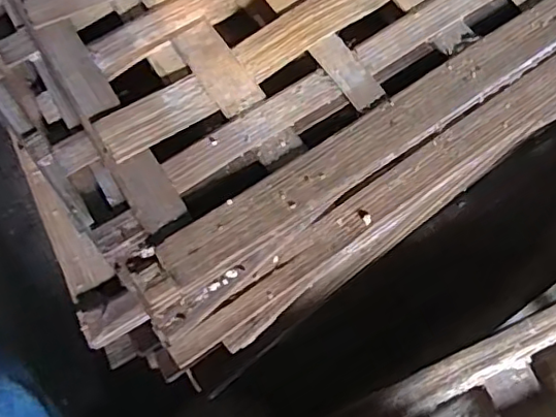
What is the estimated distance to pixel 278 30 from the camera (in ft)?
1.362

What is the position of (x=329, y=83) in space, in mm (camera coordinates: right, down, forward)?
(36, -88, 399)

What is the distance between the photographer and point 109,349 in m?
0.584

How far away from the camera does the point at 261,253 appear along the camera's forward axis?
0.393 meters

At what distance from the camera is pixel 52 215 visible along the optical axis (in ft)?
1.551

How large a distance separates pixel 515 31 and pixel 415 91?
89 mm

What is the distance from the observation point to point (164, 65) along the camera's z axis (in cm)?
43.2

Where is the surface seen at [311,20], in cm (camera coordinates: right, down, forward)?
(2.4, -13.7, 41.3)

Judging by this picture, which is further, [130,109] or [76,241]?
[76,241]

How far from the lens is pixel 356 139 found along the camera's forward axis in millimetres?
380

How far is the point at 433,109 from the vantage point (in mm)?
378

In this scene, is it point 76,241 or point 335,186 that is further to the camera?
point 76,241

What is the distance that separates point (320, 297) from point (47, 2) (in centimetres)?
33.4

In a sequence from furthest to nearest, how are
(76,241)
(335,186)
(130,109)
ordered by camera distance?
(76,241)
(130,109)
(335,186)

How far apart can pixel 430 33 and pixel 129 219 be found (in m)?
0.239

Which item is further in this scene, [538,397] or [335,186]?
[538,397]

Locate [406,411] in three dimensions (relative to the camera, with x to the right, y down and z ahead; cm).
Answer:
(10.1, 15.2, 46.7)

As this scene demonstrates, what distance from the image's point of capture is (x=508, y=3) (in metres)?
0.401

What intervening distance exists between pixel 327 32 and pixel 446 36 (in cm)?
8.6

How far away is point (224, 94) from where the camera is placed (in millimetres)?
410

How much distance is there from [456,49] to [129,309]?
0.286m

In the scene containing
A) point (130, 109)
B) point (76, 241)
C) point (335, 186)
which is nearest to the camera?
point (335, 186)

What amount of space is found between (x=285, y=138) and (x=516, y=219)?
43.1 centimetres
